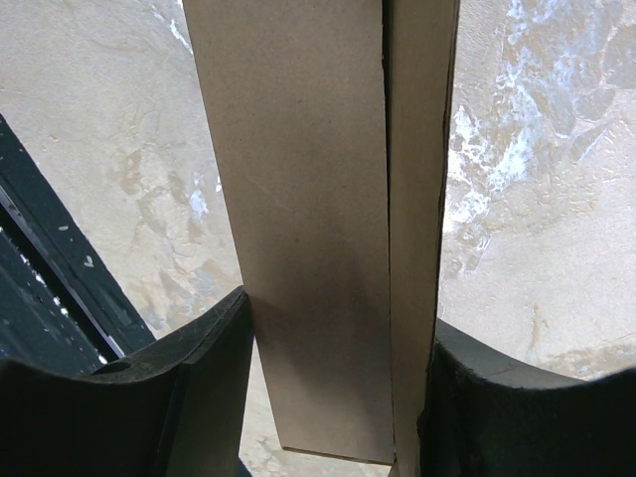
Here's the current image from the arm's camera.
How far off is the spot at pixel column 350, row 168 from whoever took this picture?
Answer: about 10.3 cm
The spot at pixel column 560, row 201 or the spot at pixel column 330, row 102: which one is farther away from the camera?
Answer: the spot at pixel column 560, row 201
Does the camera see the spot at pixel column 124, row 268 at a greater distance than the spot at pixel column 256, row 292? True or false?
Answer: true
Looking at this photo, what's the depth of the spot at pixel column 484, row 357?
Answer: about 7.8 cm
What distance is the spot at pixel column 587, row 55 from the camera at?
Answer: about 18.0 cm
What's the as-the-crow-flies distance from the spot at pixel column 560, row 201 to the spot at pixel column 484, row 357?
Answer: about 16.9 cm
